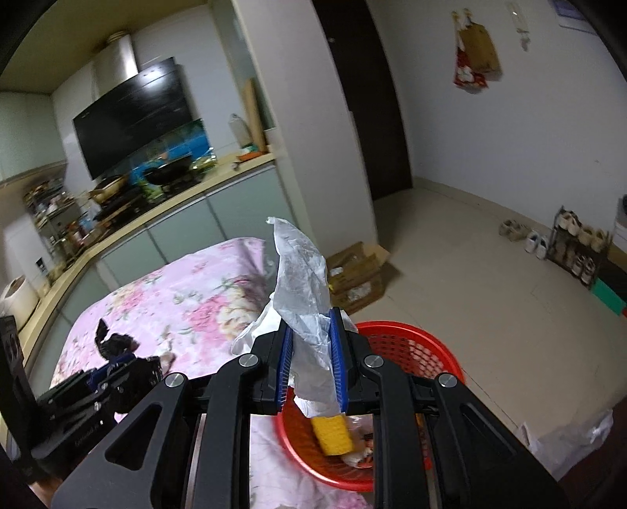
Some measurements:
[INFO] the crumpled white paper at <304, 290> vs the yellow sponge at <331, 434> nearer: The crumpled white paper.
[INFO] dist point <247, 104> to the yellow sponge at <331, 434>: 136.9 cm.
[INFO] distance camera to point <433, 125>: 159.1 cm.
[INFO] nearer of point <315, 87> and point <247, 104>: Point <315, 87>.
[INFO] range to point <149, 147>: 124.7 cm.
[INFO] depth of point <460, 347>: 81.2 cm.
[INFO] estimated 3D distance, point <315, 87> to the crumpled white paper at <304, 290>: 95.2 cm.
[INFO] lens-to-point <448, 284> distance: 110.2 cm.
